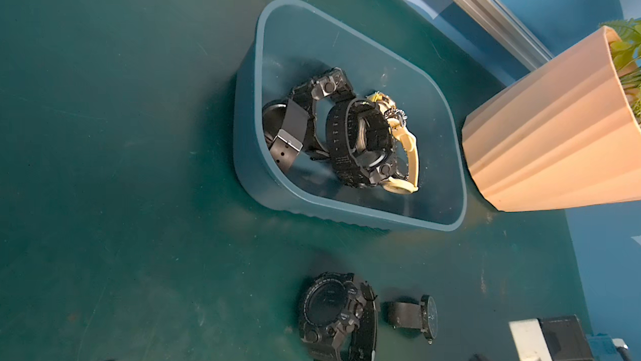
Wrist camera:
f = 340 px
jaw alignment to the blue-grey storage box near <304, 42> ... 0.3 in right and 1.5 in up.
the peach flowerpot left or right of hand ... Right.
the black watch near <338, 305> left/right of gripper ... Right.
TCP approach offset of the peach flowerpot ... 11.3 in.
